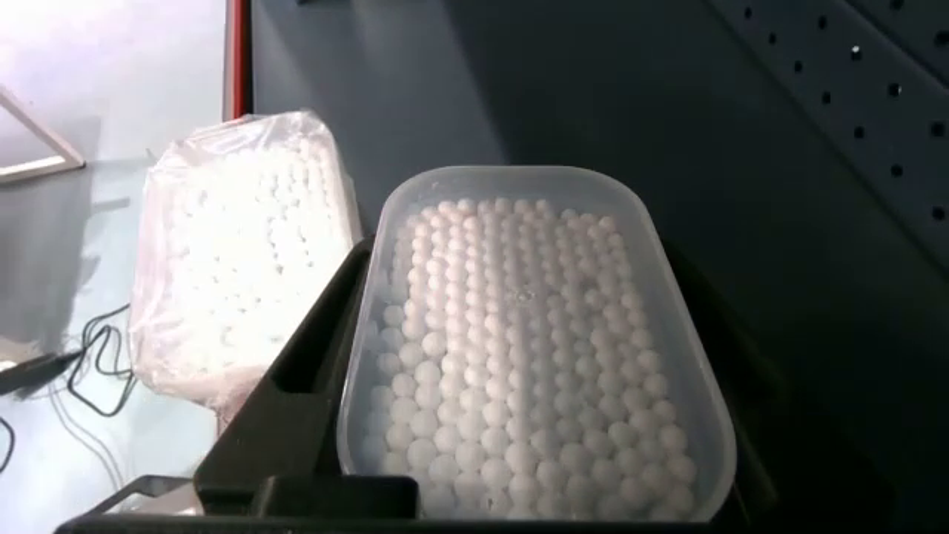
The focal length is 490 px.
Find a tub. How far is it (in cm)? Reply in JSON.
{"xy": [223, 275], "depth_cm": 13.9}
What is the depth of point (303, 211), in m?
0.148
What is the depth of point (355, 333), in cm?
9.5
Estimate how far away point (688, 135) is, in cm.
25.8
